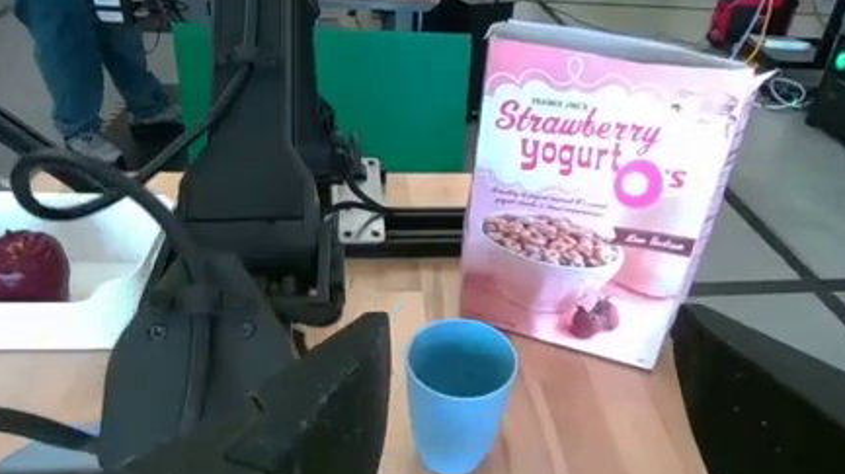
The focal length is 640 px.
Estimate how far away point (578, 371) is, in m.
0.583
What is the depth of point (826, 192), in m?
2.904
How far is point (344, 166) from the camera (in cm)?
64.0
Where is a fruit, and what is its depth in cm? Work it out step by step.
Position in the image: (22, 270)
Opposite edges: (22, 231), (22, 301)
Span in the image = 301 - 231 = 70 px
Actual span ≈ 6.2 cm
Distance from the camera = focal length × actual span / span in the image = 640 × 6.2 / 70 = 56.7 cm
